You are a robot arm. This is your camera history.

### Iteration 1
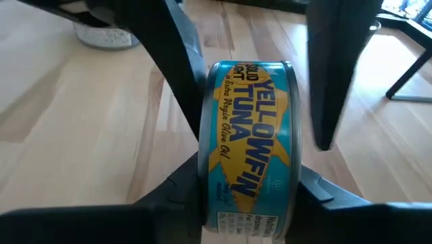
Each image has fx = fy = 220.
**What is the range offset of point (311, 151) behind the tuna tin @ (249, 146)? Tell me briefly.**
5.3 in.

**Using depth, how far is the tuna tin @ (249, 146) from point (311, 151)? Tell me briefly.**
Somewhere around 6.1 in.

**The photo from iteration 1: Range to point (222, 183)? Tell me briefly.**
Depth: 2.9 in.

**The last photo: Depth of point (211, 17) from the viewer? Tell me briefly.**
Roughly 14.6 in.


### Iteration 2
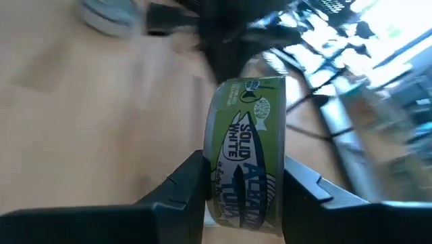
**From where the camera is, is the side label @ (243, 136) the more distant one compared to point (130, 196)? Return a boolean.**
False


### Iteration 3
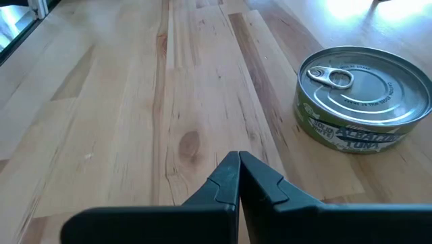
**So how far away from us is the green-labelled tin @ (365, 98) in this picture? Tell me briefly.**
I'd estimate 5.8 in.


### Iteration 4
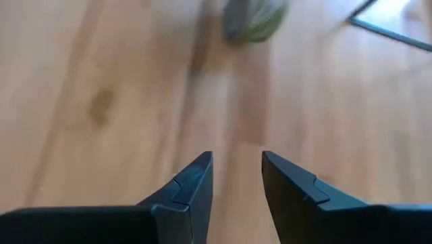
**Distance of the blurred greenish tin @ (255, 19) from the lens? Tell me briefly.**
About 9.3 in.

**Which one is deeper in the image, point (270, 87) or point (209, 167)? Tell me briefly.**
Point (270, 87) lies farther out.


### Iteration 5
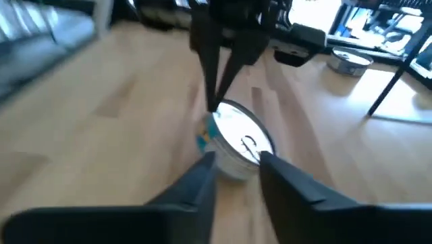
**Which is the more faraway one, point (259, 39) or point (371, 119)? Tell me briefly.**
I'd go with point (371, 119).

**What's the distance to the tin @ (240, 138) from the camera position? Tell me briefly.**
Around 8.0 in.

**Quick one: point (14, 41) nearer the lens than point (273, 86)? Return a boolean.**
False

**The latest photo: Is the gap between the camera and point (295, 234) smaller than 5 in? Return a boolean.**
True

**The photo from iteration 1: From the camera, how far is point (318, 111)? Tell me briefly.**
Approximately 3.6 in.

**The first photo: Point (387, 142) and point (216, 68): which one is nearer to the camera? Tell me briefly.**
Closer: point (216, 68)

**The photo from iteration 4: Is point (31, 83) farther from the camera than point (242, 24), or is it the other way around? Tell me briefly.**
The more distant is point (242, 24).

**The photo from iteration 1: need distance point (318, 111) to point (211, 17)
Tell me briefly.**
They're about 13.0 in apart.

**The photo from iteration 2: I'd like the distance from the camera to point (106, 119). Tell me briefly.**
I'd say 10.4 in.

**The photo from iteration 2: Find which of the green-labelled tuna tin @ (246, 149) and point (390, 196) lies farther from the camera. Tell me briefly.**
Point (390, 196) lies farther out.

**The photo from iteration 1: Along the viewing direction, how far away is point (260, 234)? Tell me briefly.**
Estimated at 3.3 in.

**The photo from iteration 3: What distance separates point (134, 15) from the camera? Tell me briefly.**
I'd say 14.0 in.

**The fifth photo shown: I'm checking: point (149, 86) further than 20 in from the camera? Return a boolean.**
False

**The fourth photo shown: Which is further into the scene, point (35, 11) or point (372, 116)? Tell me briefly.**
The farther one is point (372, 116).

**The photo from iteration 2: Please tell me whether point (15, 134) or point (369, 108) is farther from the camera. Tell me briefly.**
I think point (369, 108).

